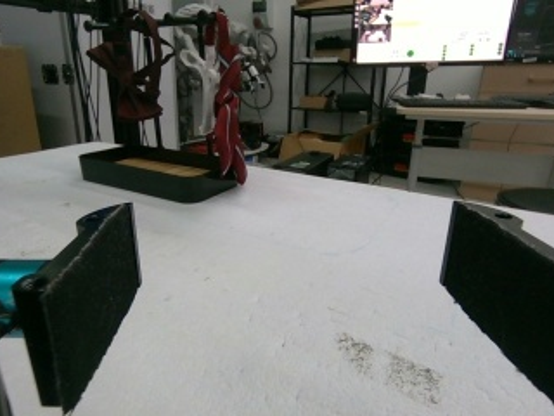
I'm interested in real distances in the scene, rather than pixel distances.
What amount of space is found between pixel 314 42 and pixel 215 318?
11.140 ft

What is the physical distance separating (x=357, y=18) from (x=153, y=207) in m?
1.56

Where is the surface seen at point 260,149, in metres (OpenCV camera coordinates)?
(-0.148, -0.501, 3.251)

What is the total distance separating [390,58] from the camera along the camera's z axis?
166.7cm

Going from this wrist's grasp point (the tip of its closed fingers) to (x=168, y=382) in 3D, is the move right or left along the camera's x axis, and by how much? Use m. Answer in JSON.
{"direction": "left", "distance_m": 0.051}

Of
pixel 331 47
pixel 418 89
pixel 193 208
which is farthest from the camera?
pixel 331 47

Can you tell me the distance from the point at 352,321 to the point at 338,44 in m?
3.18

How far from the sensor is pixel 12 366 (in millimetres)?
174

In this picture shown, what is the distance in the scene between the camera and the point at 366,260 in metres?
0.29

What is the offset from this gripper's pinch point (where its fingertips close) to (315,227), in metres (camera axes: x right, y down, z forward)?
(0.034, 0.012, 0.233)

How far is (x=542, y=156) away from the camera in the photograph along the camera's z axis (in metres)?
1.61

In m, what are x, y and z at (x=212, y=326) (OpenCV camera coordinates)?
(-0.037, 0.067, 0.210)

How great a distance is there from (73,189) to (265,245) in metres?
0.27

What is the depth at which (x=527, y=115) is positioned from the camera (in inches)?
50.83

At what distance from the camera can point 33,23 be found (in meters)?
2.01

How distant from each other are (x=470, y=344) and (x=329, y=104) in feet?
10.17

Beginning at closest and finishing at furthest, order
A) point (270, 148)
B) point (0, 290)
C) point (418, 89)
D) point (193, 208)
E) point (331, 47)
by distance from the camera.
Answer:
point (0, 290) < point (193, 208) < point (418, 89) < point (331, 47) < point (270, 148)

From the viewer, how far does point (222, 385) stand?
171 millimetres

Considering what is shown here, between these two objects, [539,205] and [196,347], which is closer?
[196,347]

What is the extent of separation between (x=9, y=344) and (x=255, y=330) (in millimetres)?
130

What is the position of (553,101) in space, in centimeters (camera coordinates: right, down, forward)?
(102.6, -39.8, 146.8)

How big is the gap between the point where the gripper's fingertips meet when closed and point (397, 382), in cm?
11.3

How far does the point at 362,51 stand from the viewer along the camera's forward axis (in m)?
1.68

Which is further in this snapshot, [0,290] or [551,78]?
[551,78]

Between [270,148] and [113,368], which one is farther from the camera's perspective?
[270,148]

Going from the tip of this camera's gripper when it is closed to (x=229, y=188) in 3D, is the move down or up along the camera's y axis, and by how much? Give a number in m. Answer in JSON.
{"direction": "up", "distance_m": 0.030}

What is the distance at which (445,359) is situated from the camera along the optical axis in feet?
0.64
